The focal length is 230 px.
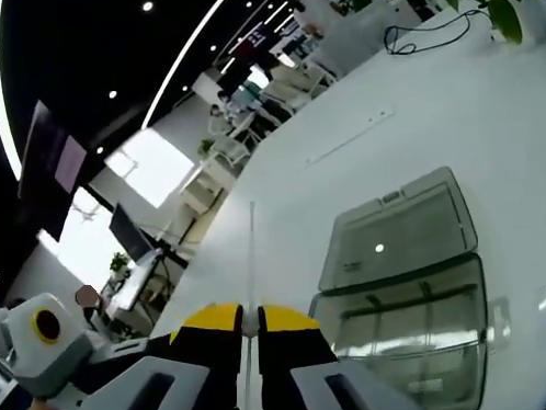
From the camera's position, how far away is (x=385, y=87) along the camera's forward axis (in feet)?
1.669

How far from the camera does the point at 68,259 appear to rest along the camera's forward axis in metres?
3.071

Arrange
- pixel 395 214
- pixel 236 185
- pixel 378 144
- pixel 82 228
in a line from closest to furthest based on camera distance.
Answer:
pixel 395 214
pixel 378 144
pixel 236 185
pixel 82 228

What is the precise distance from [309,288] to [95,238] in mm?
4773

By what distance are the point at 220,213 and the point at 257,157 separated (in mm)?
341

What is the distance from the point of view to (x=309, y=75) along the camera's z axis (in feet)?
6.114

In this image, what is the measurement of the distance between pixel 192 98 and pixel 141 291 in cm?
617.1

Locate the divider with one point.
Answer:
(250, 251)

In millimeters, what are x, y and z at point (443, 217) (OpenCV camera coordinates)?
(162, 12, 176)

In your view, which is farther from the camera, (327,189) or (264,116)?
(264,116)

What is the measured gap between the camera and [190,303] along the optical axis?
0.531 meters

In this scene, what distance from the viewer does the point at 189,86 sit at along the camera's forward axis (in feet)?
17.033

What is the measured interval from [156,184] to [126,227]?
449.6 cm

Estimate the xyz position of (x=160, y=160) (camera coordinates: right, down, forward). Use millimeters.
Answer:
(-2633, -1051, 4944)

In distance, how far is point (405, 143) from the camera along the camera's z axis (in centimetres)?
32.6

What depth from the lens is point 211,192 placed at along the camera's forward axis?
15.614 feet

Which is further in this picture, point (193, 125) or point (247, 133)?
point (193, 125)

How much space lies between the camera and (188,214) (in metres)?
4.932

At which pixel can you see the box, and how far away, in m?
(398,235), 0.211 m
